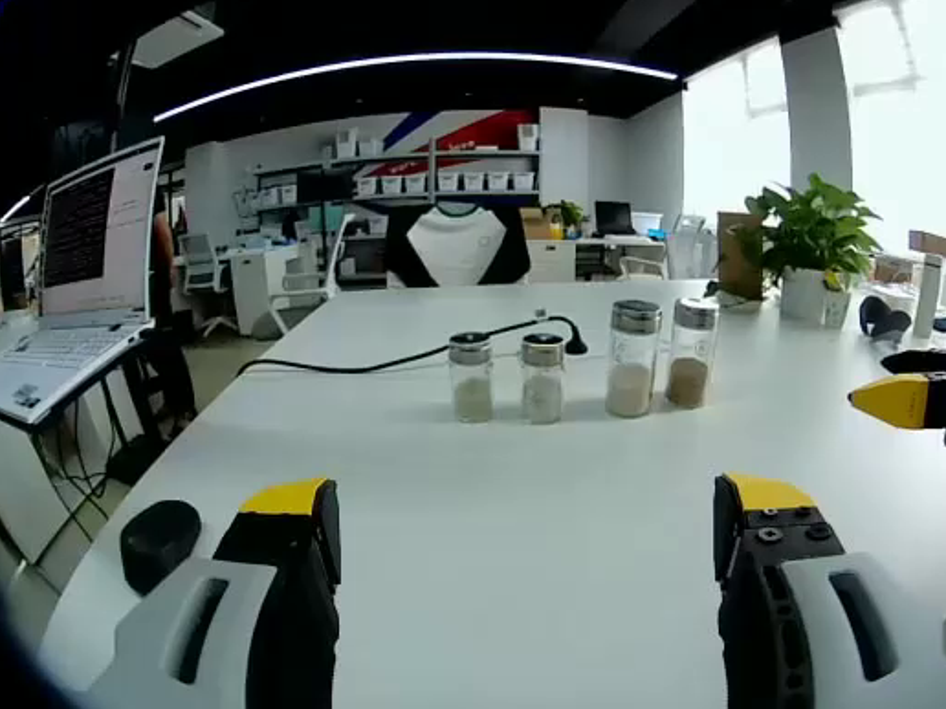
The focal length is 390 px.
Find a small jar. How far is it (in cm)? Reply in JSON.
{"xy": [543, 352], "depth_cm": 38.6}
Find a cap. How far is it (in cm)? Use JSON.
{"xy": [633, 316], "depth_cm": 38.9}
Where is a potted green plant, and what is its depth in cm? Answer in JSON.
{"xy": [816, 248], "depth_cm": 70.4}
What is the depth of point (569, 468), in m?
0.328
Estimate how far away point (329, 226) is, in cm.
355.7
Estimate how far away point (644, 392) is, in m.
0.409
